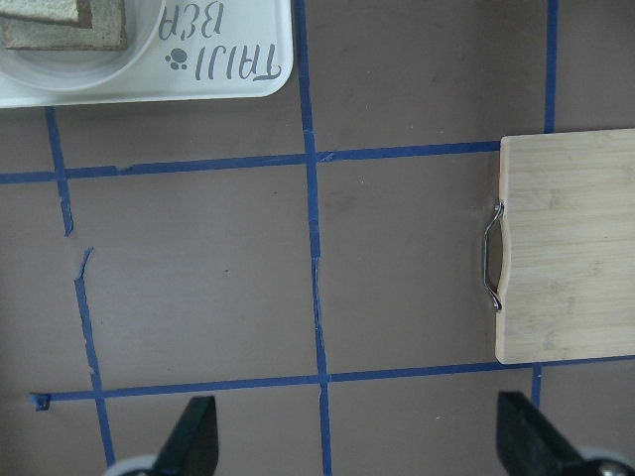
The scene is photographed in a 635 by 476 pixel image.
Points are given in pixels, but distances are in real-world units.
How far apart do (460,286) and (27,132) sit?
458mm

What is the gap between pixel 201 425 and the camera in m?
0.129

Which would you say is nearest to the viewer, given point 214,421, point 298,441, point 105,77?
point 214,421

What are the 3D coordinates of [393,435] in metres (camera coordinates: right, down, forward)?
(0.084, 0.224, 0.523)

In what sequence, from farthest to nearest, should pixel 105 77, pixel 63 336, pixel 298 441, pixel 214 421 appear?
1. pixel 298 441
2. pixel 63 336
3. pixel 105 77
4. pixel 214 421

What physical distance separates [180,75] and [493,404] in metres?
0.478

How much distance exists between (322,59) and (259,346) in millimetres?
299

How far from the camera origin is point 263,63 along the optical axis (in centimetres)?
43.3

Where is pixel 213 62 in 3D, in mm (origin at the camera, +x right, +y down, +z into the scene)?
(-99, -164, 432)

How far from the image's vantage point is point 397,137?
0.453 meters

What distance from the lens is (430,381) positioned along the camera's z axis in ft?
1.672

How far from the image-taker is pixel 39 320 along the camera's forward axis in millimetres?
478

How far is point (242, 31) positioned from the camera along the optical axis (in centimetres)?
42.7

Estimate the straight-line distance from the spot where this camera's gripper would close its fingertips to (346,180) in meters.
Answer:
0.322

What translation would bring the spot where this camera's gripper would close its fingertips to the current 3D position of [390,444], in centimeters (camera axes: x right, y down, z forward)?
(6.9, 17.8, 36.5)

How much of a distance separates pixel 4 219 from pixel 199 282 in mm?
200

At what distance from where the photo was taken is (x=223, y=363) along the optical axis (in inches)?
19.60

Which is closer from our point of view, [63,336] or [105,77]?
[105,77]

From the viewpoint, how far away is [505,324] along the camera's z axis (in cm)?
48.1

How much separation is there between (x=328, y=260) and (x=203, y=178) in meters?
0.150

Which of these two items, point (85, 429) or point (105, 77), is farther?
point (85, 429)

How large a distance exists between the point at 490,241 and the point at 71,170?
424 mm

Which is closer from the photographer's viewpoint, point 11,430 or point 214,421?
point 214,421

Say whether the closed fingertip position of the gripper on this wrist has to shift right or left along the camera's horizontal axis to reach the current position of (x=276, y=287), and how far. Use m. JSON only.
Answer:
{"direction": "left", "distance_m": 0.057}

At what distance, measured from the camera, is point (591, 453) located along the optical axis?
1.756 ft

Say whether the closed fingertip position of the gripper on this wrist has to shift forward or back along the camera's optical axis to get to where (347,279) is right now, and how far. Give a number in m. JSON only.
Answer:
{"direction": "forward", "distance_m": 0.322}

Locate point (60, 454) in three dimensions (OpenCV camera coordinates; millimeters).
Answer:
(-292, 244, 515)
